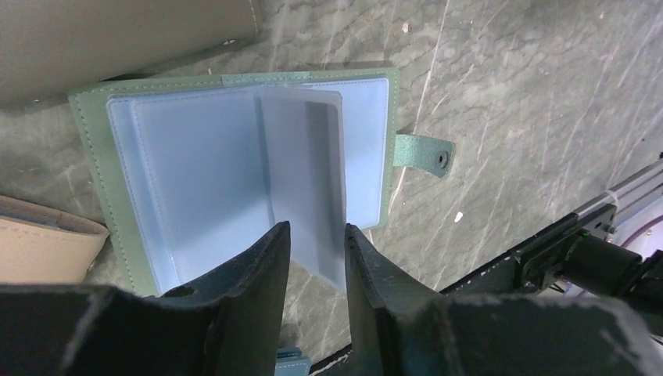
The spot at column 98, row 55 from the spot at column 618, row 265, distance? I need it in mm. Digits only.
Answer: 475
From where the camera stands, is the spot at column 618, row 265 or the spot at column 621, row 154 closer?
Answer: spot at column 618, row 265
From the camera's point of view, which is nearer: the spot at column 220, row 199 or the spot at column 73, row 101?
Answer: spot at column 73, row 101
